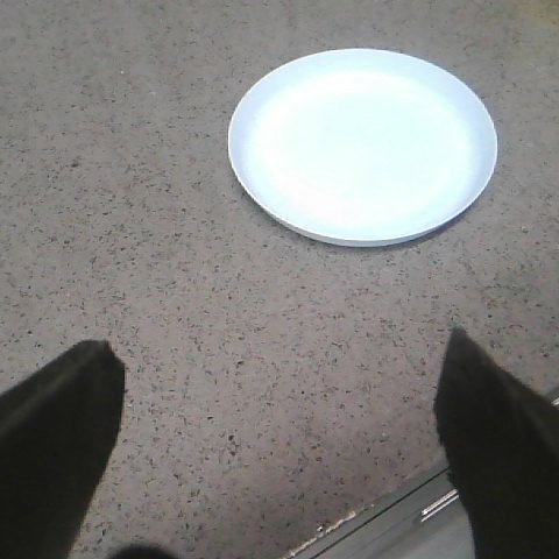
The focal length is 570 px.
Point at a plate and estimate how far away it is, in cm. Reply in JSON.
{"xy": [361, 146], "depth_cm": 40.6}
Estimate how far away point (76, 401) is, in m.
0.10
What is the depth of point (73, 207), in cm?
39.3
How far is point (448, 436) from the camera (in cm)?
10.8
